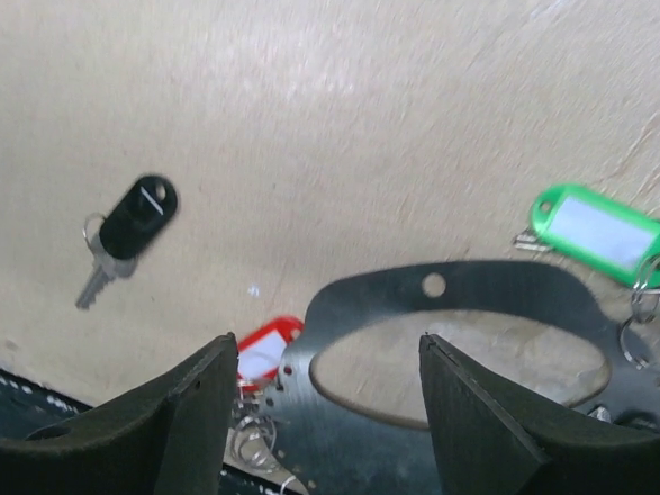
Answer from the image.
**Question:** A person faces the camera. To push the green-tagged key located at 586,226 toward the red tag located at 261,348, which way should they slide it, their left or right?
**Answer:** Right

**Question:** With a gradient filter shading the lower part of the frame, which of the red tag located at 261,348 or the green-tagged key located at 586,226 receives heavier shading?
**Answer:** The red tag

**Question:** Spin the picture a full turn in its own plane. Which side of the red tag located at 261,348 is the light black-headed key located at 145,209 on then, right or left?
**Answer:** Left

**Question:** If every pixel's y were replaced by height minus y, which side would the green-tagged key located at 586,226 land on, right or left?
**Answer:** Right

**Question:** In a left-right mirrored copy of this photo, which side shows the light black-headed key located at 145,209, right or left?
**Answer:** Right

